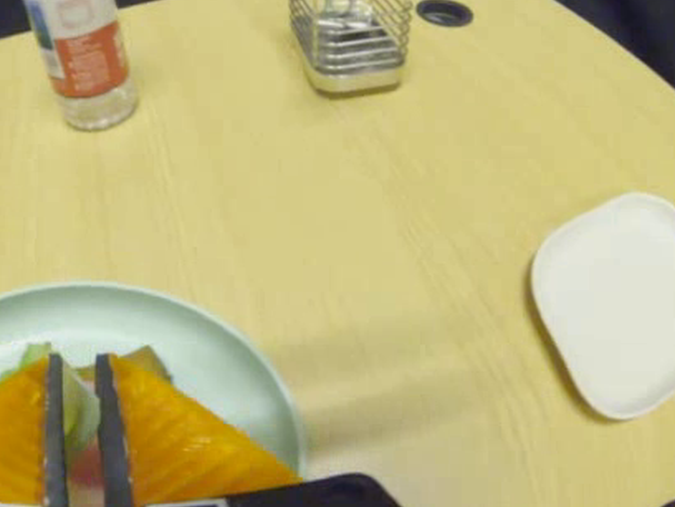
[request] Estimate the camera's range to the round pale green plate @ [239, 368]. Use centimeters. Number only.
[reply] 22.9
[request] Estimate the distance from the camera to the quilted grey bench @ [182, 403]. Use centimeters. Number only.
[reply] No quilted grey bench in this image
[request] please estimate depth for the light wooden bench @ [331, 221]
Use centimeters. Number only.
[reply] 31.9
